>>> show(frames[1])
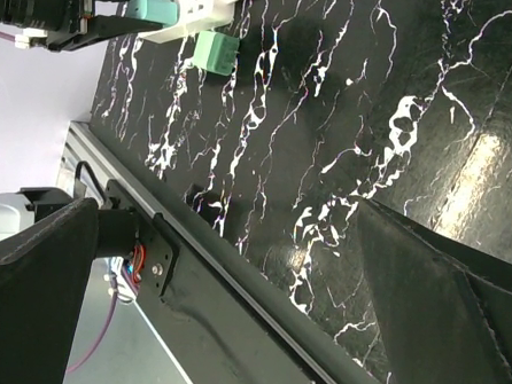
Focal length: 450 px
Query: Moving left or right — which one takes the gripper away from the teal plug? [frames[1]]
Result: right
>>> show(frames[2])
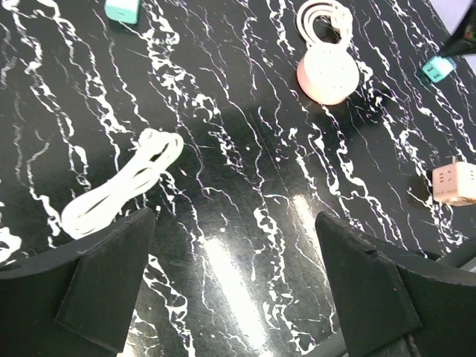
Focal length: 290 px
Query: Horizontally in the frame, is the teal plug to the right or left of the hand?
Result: left
